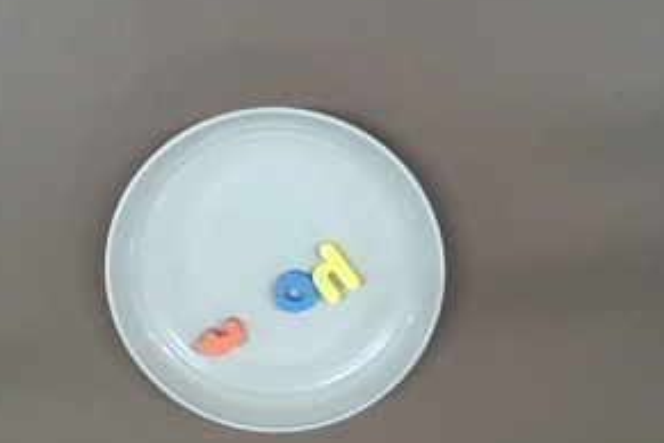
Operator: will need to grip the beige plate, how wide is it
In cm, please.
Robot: I'd say 19.9 cm.
